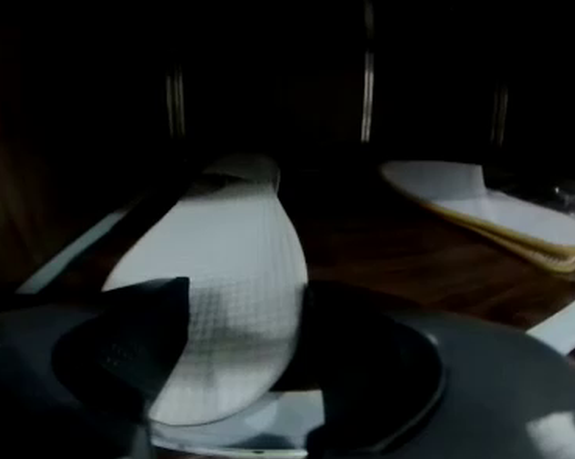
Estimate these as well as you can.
Input: Could you estimate how far point <181, 119> is from the camera? Measure in inches. Just the number.
Output: 13.8
Input: Distance of point <181, 119> relative to point <452, 245>? Measure in inches. Just the number.
Output: 16.6
Input: Between point <404, 255> and point <452, 201>, which is further from where the shot was taken?
Output: point <452, 201>
Input: What's the distance from my viewpoint to point <452, 245>? Measure in inches. Just the number.
Output: 8.2
